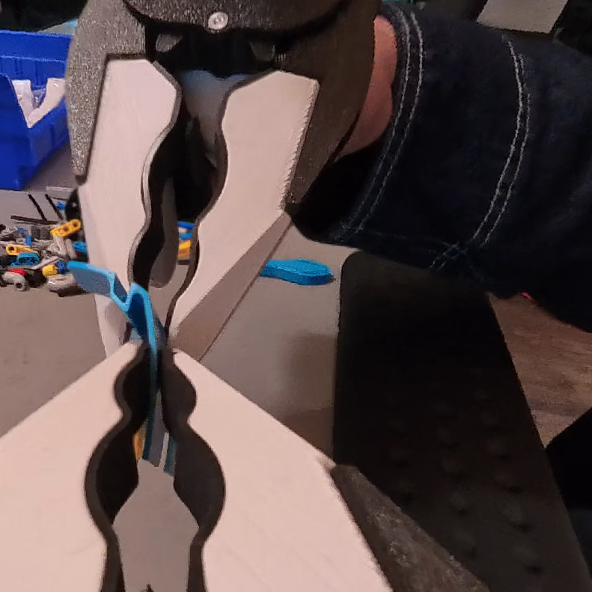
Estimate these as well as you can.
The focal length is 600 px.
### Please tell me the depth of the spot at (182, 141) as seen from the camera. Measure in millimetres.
Relative to the camera, the spot at (182, 141) sits at a depth of 193 mm.

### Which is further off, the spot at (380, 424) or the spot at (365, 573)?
For the spot at (380, 424) versus the spot at (365, 573), the deeper object is the spot at (380, 424).

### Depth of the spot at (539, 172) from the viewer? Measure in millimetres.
The camera depth at the spot at (539, 172) is 284 mm.

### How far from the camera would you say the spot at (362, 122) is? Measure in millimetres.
The z-distance from the camera to the spot at (362, 122) is 252 mm.

